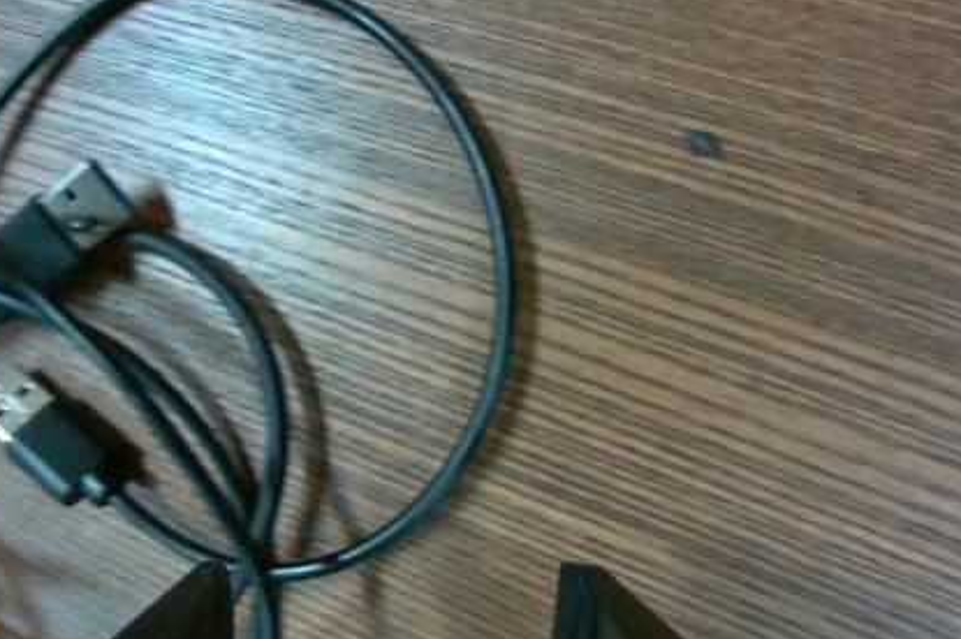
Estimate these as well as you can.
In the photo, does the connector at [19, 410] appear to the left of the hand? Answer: Yes.
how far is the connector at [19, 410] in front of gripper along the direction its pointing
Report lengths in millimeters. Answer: 52mm.
